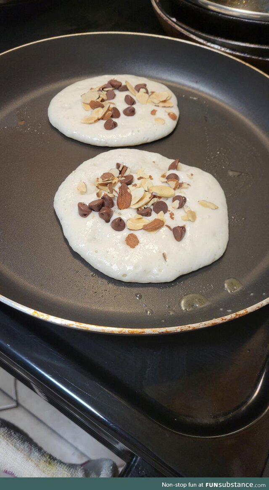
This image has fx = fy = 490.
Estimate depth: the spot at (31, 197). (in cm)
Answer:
37.1 centimeters
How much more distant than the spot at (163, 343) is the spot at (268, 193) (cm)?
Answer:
7.1 centimeters
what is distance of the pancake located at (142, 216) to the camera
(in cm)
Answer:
34.7 centimeters
